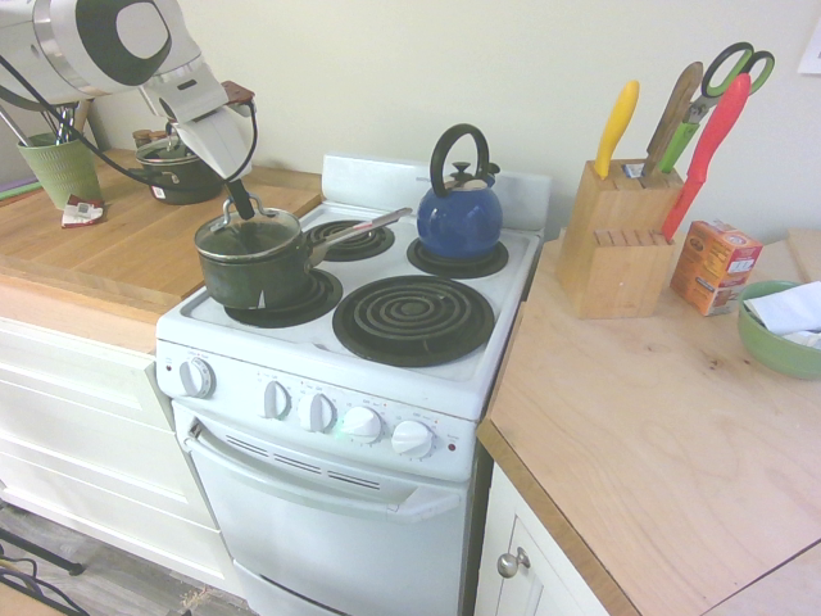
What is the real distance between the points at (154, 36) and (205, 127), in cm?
9.7
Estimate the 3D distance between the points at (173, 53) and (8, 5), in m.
0.144
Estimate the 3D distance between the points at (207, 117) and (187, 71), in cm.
5.9
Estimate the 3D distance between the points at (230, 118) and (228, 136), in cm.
2.0
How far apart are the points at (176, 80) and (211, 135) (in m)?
0.074
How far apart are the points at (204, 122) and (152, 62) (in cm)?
8.0
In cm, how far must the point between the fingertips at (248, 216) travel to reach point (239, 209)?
2.5
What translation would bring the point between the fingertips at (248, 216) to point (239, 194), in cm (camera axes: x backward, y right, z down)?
3.8, 0.0, -2.4
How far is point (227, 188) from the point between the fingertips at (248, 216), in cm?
6.3
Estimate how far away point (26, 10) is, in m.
0.458
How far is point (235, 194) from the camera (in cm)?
69.5
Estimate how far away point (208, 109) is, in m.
0.560
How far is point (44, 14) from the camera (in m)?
0.450
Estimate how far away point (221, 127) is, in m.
0.570
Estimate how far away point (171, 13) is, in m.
0.539
